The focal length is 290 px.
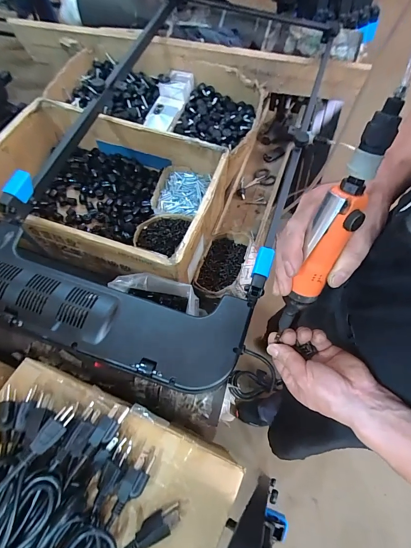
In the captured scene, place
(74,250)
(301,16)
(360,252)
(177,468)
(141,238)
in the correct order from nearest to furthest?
(360,252)
(177,468)
(74,250)
(141,238)
(301,16)

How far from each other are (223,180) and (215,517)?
0.640m

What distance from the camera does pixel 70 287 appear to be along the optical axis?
0.484m

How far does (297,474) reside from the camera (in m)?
1.118

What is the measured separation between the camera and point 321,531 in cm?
101.8

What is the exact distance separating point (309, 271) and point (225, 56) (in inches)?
35.10

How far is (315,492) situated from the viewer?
1091mm

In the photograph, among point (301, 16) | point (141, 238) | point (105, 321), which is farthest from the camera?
point (301, 16)

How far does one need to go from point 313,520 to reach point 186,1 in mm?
1811

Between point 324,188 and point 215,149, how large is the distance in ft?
1.595

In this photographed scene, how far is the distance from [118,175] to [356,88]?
75.4 cm

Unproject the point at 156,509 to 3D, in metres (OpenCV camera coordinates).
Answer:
(-0.059, 0.285, 0.329)

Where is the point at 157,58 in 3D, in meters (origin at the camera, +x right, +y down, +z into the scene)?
(-0.148, -0.661, 0.989)

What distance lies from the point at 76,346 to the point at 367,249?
41.2cm

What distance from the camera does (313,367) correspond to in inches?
14.17

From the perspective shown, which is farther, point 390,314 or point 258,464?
point 258,464

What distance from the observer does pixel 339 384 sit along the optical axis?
33.5 cm

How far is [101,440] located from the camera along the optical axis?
0.341m

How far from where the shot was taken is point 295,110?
1.106 metres

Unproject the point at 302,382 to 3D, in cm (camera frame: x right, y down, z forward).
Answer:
(12.2, 13.8, 35.6)

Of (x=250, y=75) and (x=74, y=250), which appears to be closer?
(x=74, y=250)

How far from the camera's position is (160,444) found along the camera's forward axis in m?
0.361

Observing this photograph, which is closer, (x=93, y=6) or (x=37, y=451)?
(x=37, y=451)
